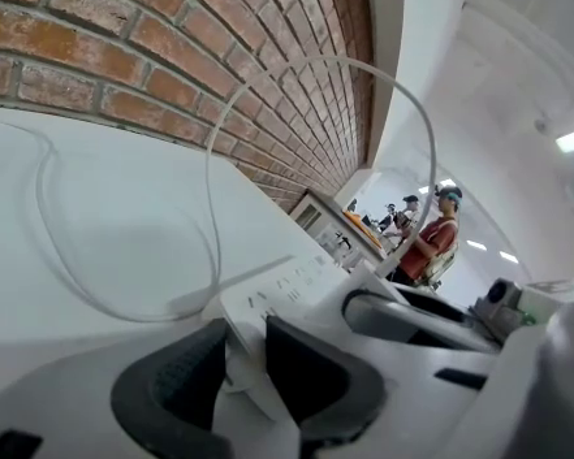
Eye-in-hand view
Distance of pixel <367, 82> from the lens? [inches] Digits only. 34.0
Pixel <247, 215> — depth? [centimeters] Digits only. 31.6
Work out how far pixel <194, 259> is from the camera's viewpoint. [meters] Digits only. 0.162
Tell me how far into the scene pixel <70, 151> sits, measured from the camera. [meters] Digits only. 0.125
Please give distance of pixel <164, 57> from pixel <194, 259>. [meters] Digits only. 0.321
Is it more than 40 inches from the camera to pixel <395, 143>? yep
